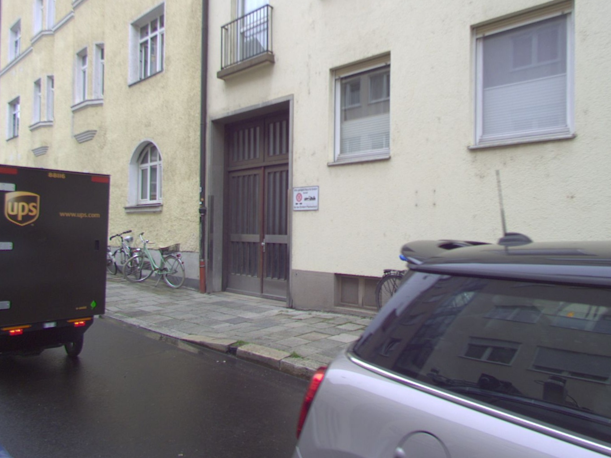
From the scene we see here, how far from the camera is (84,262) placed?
4.48 m

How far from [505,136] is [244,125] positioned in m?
5.58

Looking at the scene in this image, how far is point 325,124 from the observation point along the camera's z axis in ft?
23.7

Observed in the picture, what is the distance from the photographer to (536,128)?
5.04 m

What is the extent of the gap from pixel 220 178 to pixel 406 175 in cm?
477

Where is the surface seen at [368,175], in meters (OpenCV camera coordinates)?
(0.95, -0.77, 6.58)

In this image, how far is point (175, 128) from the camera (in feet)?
34.2

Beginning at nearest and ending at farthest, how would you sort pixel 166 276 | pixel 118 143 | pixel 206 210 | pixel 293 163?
pixel 293 163, pixel 206 210, pixel 166 276, pixel 118 143

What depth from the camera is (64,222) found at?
440cm

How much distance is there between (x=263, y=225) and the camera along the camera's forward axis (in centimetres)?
889

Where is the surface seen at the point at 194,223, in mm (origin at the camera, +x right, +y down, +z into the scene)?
(-2375, -125, 9836)

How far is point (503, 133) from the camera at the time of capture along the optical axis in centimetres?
532

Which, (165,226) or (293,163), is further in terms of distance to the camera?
(165,226)

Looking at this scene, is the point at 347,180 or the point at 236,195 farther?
the point at 236,195

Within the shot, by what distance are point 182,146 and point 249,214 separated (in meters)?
2.12

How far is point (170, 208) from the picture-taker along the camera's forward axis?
10626mm

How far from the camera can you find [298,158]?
7.63 metres

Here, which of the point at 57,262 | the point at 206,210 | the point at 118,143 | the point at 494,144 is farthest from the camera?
the point at 118,143

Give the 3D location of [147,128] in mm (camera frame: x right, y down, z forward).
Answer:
(-3953, -2444, 11421)

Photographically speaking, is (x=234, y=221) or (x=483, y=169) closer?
(x=483, y=169)

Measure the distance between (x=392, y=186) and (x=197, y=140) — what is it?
519cm

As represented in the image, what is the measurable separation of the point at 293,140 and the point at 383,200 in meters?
2.14

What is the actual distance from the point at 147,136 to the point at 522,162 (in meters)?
9.19
